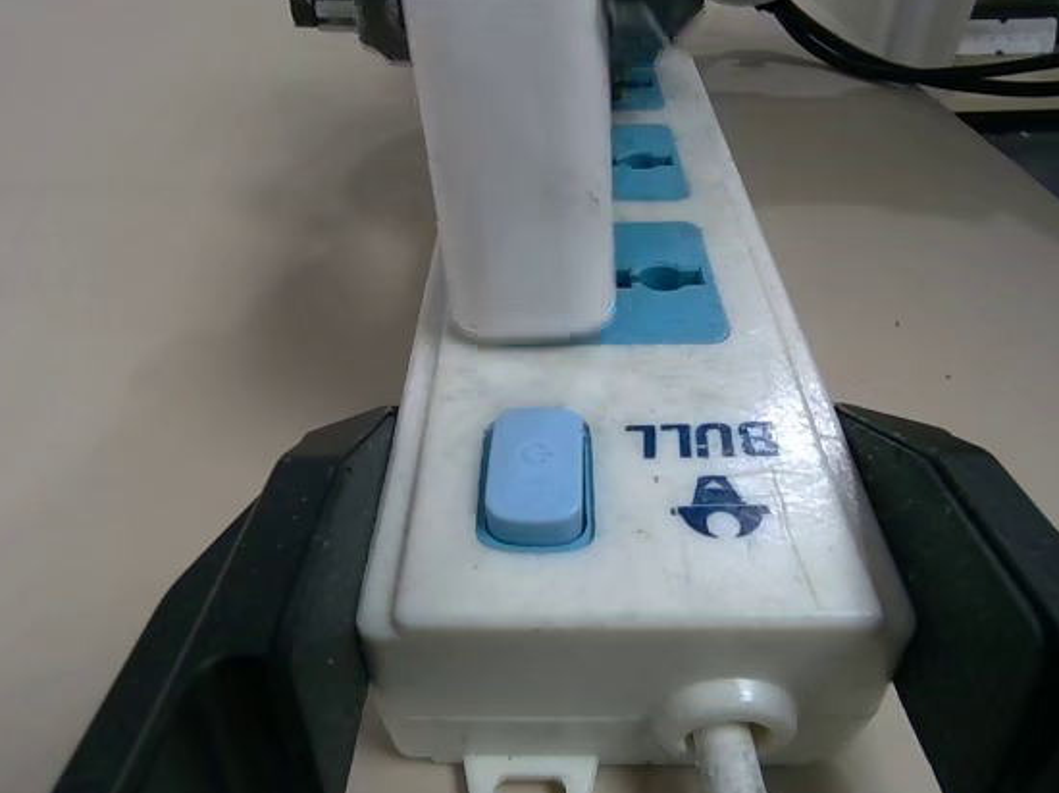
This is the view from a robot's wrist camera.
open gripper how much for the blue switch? 0.5 inches
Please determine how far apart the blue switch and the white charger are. 1.5 inches
